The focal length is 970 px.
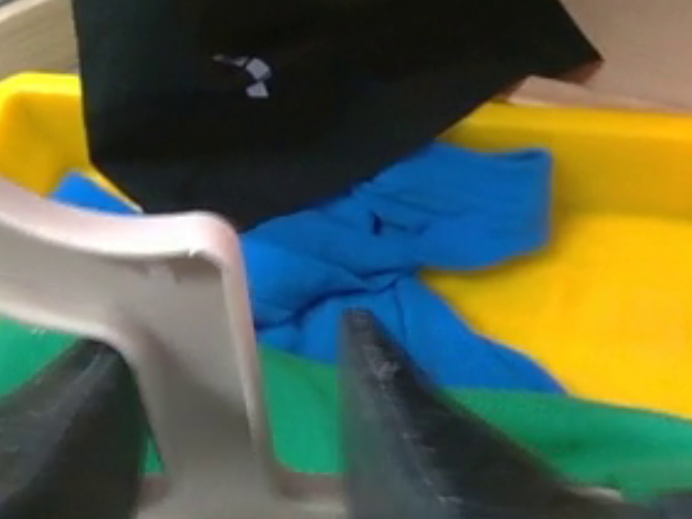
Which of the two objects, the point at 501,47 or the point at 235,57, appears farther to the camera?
the point at 501,47

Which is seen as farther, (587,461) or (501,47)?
(501,47)

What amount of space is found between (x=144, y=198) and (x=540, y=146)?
0.169 metres

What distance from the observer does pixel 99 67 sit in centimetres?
33.7

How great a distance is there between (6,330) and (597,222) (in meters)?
0.261

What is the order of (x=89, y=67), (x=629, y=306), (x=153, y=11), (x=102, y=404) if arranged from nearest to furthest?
(x=102, y=404)
(x=153, y=11)
(x=89, y=67)
(x=629, y=306)

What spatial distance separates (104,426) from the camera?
0.114 m

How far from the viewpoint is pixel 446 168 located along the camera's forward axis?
416 millimetres

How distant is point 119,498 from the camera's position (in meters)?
0.124

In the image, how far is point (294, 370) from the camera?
1.183ft

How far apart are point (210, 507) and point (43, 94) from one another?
13.62 inches

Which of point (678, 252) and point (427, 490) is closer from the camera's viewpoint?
point (427, 490)

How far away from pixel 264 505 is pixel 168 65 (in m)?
0.224

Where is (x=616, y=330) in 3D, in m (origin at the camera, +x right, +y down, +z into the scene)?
(0.114, 0.030, 0.422)

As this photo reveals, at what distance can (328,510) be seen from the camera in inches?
5.54

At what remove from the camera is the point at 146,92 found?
13.70 inches

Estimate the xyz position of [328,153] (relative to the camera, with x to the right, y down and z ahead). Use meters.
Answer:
(-0.008, -0.045, 0.409)

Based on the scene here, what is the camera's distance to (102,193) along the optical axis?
1.475 ft

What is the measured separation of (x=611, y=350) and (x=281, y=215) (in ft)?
0.493

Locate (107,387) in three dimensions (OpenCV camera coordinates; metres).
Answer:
(-0.029, 0.015, 0.115)

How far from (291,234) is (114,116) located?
9.1 centimetres

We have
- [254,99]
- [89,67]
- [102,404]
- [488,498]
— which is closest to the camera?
[488,498]

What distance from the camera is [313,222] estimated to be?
415 millimetres
